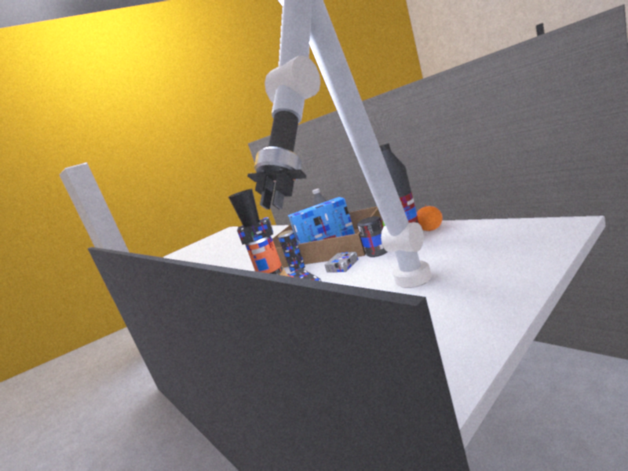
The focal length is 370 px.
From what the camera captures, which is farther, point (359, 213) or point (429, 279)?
point (359, 213)

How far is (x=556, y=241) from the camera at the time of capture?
0.864 metres

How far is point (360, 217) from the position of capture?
143.6cm

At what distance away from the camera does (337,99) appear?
72.5 cm

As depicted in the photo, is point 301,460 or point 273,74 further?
point 301,460

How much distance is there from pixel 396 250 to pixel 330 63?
431 millimetres

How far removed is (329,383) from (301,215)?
75.6 centimetres

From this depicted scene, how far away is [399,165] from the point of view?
3.492ft

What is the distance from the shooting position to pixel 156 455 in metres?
1.624

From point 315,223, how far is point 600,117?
0.937m

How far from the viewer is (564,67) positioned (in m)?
1.135

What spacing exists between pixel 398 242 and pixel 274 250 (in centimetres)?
33.3

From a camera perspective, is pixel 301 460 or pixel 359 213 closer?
pixel 301 460

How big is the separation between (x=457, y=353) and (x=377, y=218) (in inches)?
21.98

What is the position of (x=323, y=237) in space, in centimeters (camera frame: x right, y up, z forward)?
(3.2, -0.7, 131.6)

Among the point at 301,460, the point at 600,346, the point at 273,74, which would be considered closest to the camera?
the point at 273,74

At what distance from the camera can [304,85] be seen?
627 millimetres

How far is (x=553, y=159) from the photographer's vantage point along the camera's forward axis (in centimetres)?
125.5

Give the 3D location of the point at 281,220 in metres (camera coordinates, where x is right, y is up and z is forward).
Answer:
(-0.230, 0.103, 2.608)

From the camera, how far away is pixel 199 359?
114.8 centimetres

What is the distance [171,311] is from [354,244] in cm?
61.1

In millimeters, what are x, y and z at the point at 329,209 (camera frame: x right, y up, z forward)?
(54, 93, 1302)

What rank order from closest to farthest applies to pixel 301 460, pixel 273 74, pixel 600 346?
1. pixel 273 74
2. pixel 301 460
3. pixel 600 346
